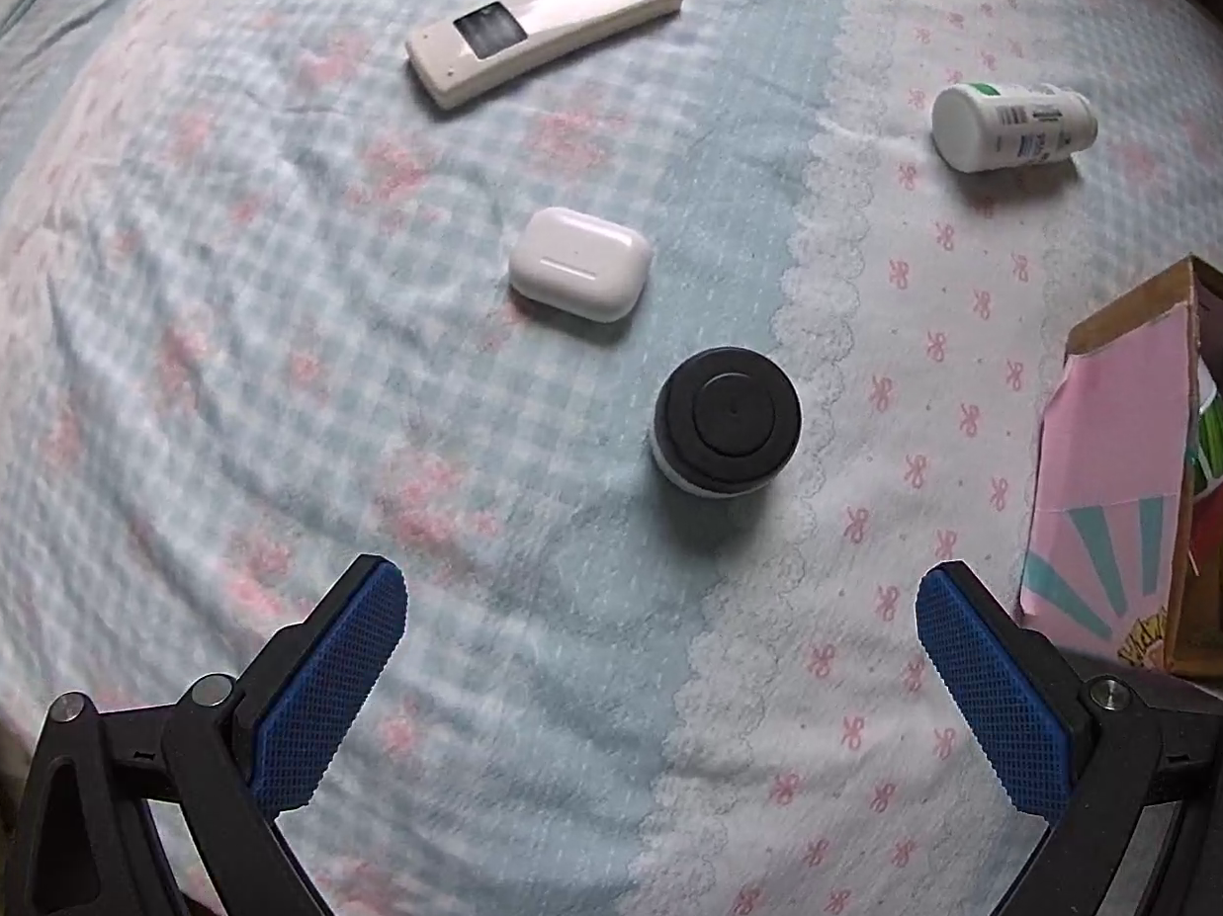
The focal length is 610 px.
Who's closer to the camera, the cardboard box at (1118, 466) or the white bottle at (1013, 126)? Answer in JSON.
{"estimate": "cardboard box"}
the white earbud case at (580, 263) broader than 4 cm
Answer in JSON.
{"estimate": true}
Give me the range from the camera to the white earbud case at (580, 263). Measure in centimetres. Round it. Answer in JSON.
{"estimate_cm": 25}
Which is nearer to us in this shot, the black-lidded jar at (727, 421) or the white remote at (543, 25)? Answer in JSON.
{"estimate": "black-lidded jar"}
